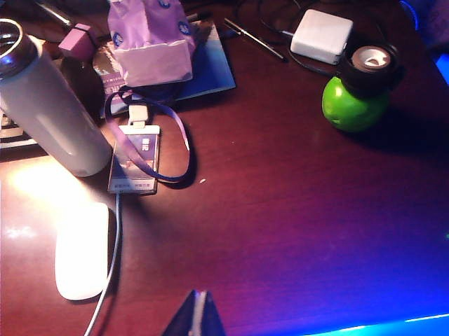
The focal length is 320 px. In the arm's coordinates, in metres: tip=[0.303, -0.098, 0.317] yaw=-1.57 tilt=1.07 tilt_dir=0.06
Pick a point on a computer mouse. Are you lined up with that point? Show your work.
Computer mouse: pixel (81, 238)
Where the gripper would land if lowered straight down: below the image
Offset right in the image ≈ -0.192 m
Offset up in the image ≈ 0.107 m
Image right, in the arm's axes = (cos(yaw), sin(yaw)) = (cos(-1.57), sin(-1.57)) = (0.001, -1.000)
Image up, in the arm's axes = (-sin(yaw), cos(yaw)) = (1.000, 0.001)
Move = offset right × image right + offset up × image up = -0.192 × (0.001, -1.000) + 0.107 × (1.000, 0.001) = (0.107, 0.192) m
Goal = tip + move = (0.303, -0.098) + (0.107, 0.192) = (0.410, 0.094) m
Length of the move = √(0.107² + 0.192²) = 0.220 m
Lined up (within 0.02 m)? 0.220 ≥ 0.02, so no
